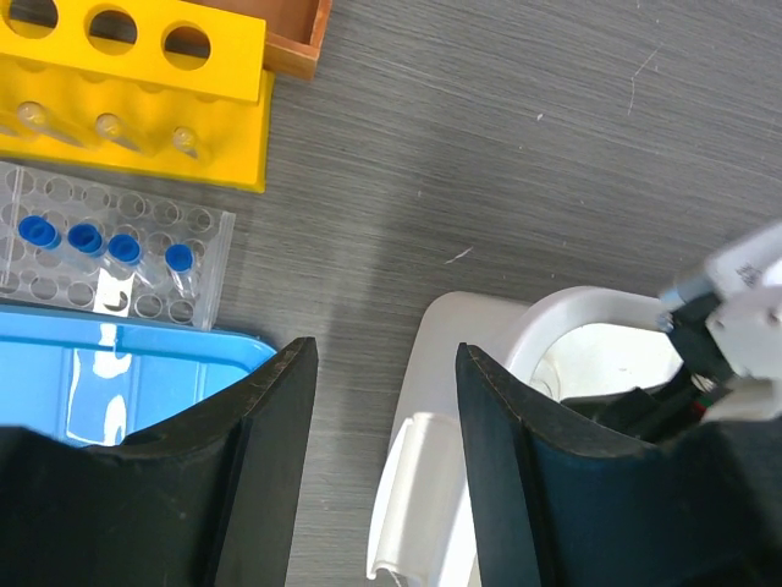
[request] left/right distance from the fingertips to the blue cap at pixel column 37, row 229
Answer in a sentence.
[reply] Compared with the fingertips, the blue cap at pixel column 37, row 229 sits off to the side by 0.173m left.
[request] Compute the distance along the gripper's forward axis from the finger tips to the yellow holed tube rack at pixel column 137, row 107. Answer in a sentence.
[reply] To be level with the yellow holed tube rack at pixel column 137, row 107, the gripper must still advance 0.190m.
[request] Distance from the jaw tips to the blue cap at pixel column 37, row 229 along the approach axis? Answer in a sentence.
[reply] Along the tool axis, the blue cap at pixel column 37, row 229 sits beyond the tool tip by 0.091m.
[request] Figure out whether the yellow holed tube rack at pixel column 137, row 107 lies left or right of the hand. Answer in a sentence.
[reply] Relative to my fingers, the yellow holed tube rack at pixel column 137, row 107 is on my left.
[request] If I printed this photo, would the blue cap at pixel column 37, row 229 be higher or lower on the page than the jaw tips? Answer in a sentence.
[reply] In the photo, the blue cap at pixel column 37, row 229 appears higher than the jaw tips.
